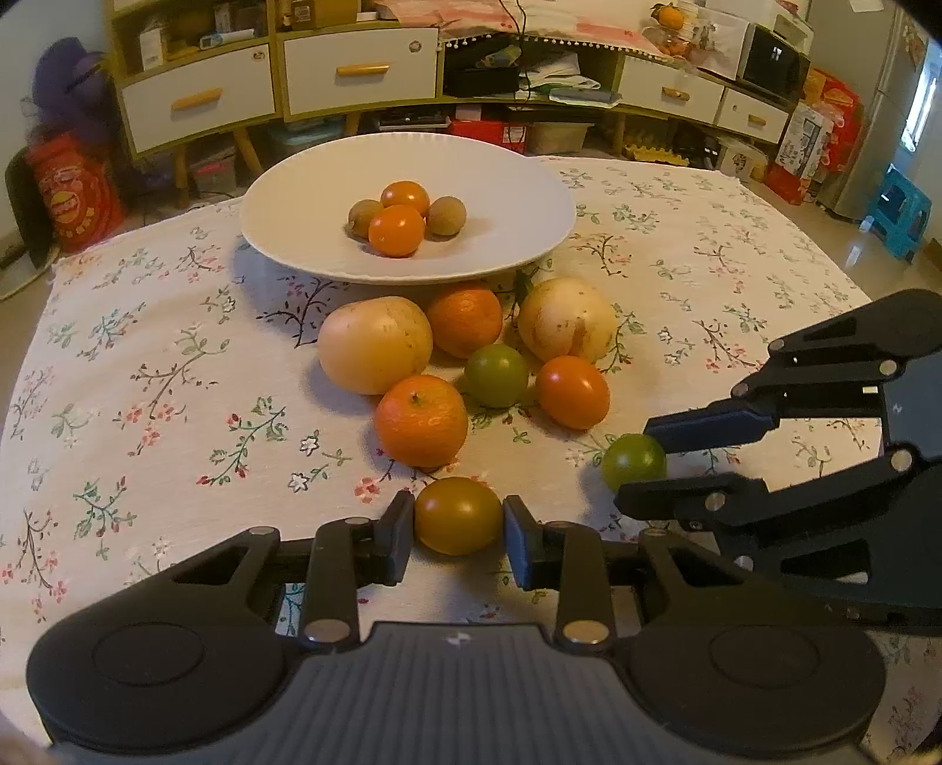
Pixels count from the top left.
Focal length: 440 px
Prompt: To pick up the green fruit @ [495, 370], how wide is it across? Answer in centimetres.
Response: 3 cm.

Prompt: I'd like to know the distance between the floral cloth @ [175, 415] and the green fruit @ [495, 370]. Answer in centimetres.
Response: 16 cm.

